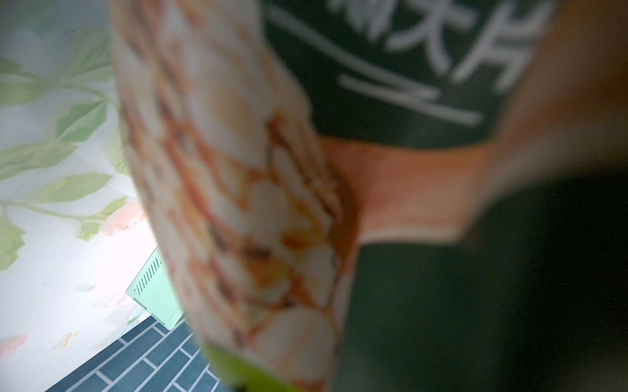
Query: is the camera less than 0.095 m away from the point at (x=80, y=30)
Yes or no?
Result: No.
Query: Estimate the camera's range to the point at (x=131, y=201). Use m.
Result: Approx. 0.250 m.
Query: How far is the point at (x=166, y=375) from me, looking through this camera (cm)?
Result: Approx. 51.4 cm.
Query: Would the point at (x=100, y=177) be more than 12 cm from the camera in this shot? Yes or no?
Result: Yes.
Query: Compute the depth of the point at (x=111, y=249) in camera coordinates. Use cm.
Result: Approx. 27.1 cm.
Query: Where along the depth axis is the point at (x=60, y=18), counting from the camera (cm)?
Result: Approx. 12.0 cm.
